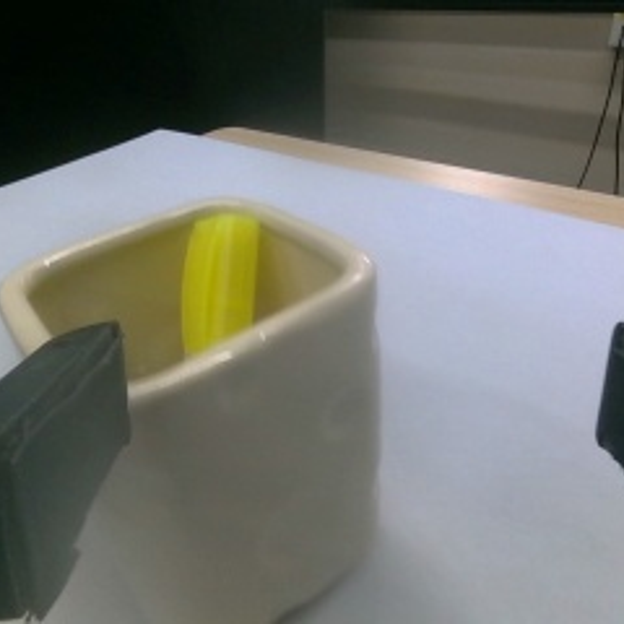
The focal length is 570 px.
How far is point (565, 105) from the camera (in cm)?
133.9
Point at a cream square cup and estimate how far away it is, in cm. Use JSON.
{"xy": [237, 503], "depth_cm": 13.1}
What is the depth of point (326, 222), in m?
0.41
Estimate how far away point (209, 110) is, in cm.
109.5
